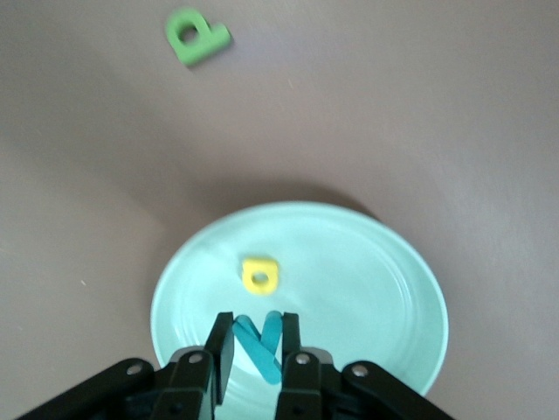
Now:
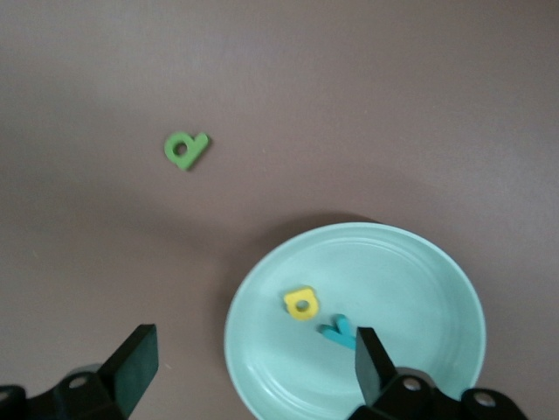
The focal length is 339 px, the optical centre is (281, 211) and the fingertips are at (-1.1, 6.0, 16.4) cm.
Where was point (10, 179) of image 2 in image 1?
out of view
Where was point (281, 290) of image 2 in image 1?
[243, 252]
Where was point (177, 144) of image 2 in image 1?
[185, 26]
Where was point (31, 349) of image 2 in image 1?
out of view
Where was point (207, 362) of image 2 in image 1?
[130, 296]
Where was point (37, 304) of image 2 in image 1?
out of view
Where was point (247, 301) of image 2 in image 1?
[201, 250]
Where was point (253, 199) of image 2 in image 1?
[254, 137]
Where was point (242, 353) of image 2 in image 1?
[172, 303]
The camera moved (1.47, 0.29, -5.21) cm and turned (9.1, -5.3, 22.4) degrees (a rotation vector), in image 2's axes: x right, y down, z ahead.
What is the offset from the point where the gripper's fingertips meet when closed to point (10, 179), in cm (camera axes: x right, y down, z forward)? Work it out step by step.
Same point in image 1: out of view, so can't triangulate
Estimated depth ≈ 27.1 cm
Right of the camera ≈ -21.9 cm
Down from the camera ≈ -2.6 cm
Offset = (right, down, depth) − fingertips = (-21.9, -2.6, 27.1) − (-1.1, 6.0, 16.4) = (-20.8, -8.6, 10.7) cm
Would closing now pinch that exact spot? no
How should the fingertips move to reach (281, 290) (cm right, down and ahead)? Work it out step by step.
Same point in image 1: (243, 252)
Lens distortion: small
Corrected for the turn = (243, 252) rotated by (-9.1, 5.3, -22.4) degrees = (303, 312)
Disparity in x = 303 − 281 = 22 px
Pixels from centre = 303 − 281 = 22 px
Depth = (focal length × move right − pixels from centre × move ahead) / disparity = (339 × 1.47 − 22 × (-5.21)) / 22 = (498.33 − (-114.62)) / 22 = 612.95 / 22 = 27.9 cm
Right of the camera = (x − centre x) × depth / focal length = (281 − 281) × 27.9 / 339 = 0.0 cm
Down from the camera = (y − centre y) × depth / focal length = (290 − 211) × 27.9 / 339 = 6.5 cm
Offset = (right, down, depth) − fingertips = (0.0, 6.5, 27.9) − (-1.1, 6.0, 16.4) = (1.1, 0.5, 11.5) cm
Would closing now pinch that exact spot? no
